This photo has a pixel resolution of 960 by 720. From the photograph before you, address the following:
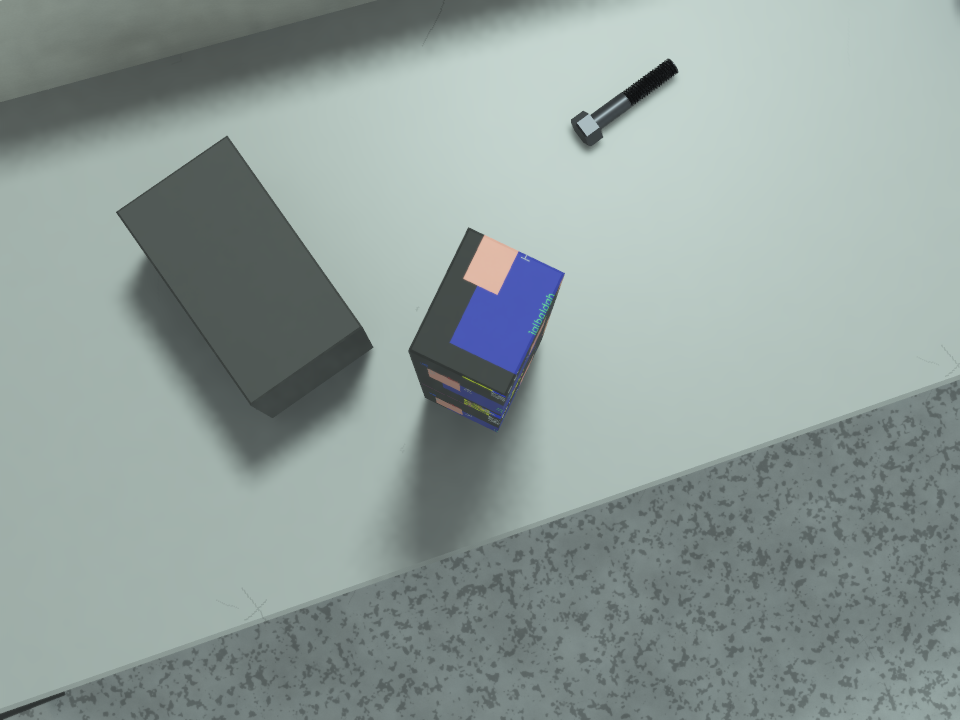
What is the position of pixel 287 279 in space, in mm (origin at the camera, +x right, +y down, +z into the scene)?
(-73, -31, 692)

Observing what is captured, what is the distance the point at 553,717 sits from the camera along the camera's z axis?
160.9cm

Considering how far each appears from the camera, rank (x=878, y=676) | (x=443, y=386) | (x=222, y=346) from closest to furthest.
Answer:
1. (x=443, y=386)
2. (x=222, y=346)
3. (x=878, y=676)

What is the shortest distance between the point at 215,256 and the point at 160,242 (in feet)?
0.071

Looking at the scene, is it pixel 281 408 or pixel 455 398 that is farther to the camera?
pixel 281 408

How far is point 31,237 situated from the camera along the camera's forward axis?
77.1 cm

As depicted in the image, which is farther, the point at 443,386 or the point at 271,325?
the point at 271,325

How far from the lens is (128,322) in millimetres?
768

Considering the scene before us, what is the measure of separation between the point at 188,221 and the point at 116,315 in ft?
0.300

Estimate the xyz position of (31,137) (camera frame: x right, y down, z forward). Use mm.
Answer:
(-192, -95, 775)

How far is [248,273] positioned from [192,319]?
28 mm

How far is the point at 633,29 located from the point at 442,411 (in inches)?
7.24

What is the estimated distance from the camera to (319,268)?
0.693m

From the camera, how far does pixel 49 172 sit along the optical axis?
2.538ft

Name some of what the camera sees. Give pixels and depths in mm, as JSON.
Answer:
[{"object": "bolt", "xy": [621, 103], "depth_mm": 767}]

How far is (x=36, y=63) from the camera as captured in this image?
2.424 ft

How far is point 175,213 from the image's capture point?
69.5cm

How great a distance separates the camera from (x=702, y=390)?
2.512 ft
